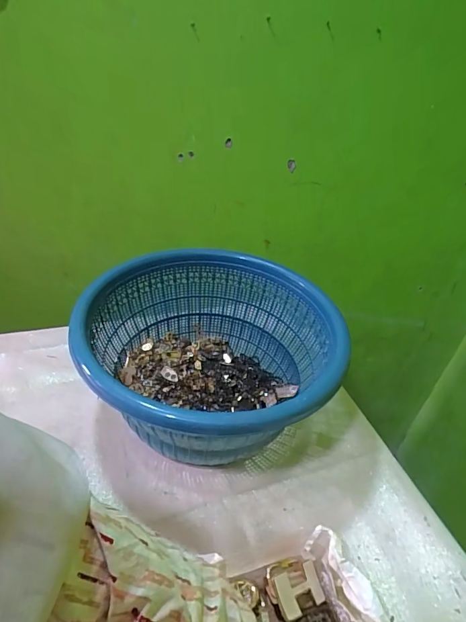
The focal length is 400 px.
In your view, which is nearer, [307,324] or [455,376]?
[307,324]

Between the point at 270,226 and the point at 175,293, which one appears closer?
the point at 175,293

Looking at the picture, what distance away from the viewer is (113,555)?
0.226 metres

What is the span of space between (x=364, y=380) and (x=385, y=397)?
108mm

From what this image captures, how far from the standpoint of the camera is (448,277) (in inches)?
43.98

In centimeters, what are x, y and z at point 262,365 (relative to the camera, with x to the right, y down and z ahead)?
(5.6, 10.4, 76.4)

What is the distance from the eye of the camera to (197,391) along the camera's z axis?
66.0 cm

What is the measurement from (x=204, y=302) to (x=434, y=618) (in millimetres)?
570

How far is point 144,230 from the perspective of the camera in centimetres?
137.0

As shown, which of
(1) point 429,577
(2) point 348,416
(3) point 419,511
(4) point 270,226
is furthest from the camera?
(4) point 270,226

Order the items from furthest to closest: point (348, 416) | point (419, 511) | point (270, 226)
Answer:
point (270, 226)
point (348, 416)
point (419, 511)

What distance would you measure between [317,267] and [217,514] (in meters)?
0.821

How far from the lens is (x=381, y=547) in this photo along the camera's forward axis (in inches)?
20.98

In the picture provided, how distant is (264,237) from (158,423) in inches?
33.24

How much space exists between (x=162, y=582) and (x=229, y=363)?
501 mm

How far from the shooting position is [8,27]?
0.753 metres

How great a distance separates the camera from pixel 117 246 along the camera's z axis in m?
1.452

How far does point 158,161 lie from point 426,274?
803 millimetres

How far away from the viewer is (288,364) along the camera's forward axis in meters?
0.720

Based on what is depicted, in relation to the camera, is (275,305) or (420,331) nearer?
(275,305)

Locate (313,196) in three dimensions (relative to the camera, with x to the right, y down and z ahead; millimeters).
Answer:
(206, -292, 1014)

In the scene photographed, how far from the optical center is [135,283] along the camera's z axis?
681 mm

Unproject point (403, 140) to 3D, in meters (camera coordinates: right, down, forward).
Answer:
(0.389, -0.389, 0.905)
